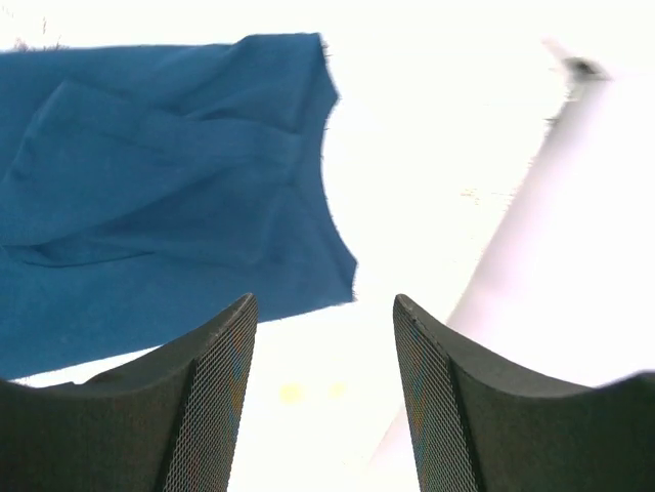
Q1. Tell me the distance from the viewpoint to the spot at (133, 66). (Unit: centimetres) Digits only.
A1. 24.9

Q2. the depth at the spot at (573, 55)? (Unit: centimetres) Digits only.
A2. 37.8

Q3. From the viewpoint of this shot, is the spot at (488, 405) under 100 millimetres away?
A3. Yes.

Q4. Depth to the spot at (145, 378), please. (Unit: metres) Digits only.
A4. 0.073

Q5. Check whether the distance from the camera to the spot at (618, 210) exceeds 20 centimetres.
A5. Yes.

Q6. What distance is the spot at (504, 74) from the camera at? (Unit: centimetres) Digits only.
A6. 35.7

